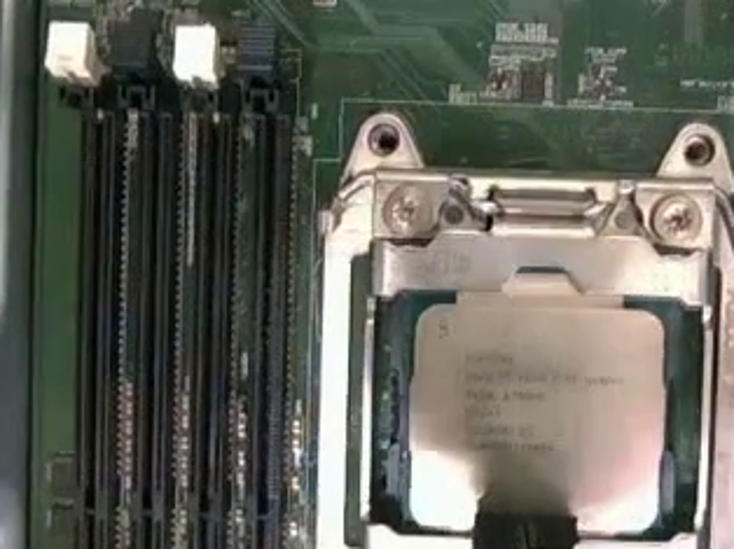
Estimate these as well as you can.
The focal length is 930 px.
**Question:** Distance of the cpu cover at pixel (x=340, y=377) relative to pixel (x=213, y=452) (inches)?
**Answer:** 1.0 in

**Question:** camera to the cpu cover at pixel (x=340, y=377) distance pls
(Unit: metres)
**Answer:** 0.168 m

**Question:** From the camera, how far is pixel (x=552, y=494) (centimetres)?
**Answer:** 15.9 cm

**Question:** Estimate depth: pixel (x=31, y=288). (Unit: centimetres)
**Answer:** 17.4 cm

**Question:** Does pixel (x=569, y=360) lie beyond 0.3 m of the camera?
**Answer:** no

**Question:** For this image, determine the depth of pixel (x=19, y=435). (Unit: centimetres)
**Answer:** 17.6 cm

